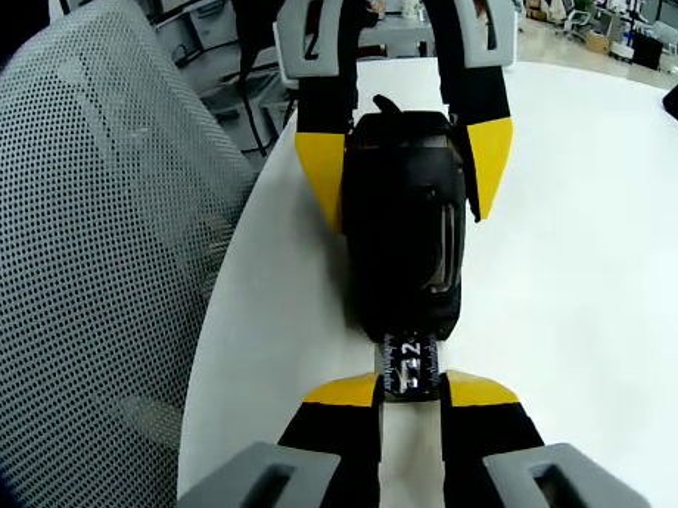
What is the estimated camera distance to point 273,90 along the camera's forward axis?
4.135 ft

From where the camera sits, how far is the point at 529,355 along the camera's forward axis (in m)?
0.122

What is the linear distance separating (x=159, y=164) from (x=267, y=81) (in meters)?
1.319

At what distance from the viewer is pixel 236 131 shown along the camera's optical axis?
1.270 metres

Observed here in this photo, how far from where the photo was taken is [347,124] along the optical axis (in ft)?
0.394

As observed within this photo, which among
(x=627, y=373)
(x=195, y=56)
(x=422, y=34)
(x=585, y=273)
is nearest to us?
(x=627, y=373)

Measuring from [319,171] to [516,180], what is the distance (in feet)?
0.499

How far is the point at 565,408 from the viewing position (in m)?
0.101

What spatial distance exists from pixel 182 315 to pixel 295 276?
0.283 feet

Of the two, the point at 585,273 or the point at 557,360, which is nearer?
the point at 557,360

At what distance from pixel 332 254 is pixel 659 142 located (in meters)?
0.383

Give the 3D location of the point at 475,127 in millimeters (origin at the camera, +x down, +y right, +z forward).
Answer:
(-51, 53, 109)

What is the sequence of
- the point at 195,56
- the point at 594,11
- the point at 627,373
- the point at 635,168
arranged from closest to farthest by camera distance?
the point at 627,373 < the point at 635,168 < the point at 195,56 < the point at 594,11

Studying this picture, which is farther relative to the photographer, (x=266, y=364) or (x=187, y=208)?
(x=187, y=208)

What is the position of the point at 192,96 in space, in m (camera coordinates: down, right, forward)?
(-0.115, -0.119, 0.201)

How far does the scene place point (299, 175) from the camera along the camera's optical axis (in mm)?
241

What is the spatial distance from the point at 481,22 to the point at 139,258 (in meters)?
0.215

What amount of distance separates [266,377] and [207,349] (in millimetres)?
41

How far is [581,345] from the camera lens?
116 mm

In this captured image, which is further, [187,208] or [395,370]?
[187,208]

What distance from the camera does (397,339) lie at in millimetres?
130

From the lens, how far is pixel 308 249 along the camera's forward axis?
0.627 feet

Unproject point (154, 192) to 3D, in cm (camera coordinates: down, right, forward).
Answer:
(-3.7, -12.5, 18.0)
